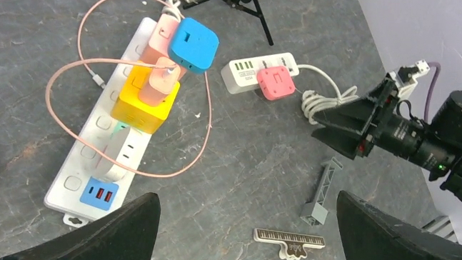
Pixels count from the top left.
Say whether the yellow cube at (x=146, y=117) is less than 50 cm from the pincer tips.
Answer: Yes.
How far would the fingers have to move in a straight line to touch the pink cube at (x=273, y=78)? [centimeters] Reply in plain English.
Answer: My estimate: 42.7 cm.
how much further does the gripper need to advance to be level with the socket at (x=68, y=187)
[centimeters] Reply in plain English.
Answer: About 11.6 cm.
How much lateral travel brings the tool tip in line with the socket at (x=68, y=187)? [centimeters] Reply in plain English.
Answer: It's 20.4 cm to the left.
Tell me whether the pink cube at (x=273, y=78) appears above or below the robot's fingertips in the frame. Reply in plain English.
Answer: The pink cube at (x=273, y=78) appears above the robot's fingertips in the frame.
